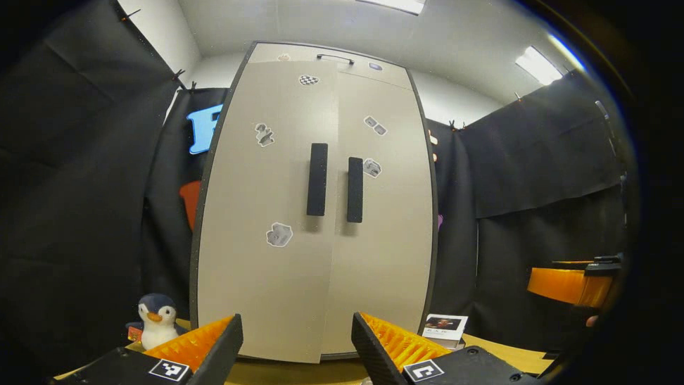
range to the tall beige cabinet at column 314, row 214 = 0.36 m.
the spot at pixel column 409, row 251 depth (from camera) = 0.46 m.
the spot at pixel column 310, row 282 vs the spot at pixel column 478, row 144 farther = The spot at pixel column 478, row 144.
